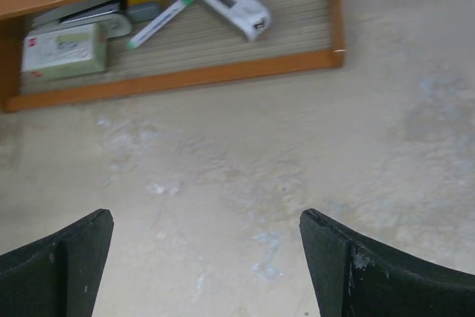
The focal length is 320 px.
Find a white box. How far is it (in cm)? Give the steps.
Position in the image: (63, 52)
Endpoints: (22, 60), (106, 45)
Size in the image = √((106 − 22)² + (60 − 45)²) = 85 px
Physical size ≈ 12.1 cm
Distance from the camera = focal length × physical size ÷ size in the image = 320 × 12.1 ÷ 85 = 45.6 cm
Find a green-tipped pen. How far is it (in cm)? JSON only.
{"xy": [159, 26], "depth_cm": 42.7}
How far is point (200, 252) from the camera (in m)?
0.400
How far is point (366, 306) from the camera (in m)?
0.090
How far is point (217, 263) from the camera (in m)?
0.394
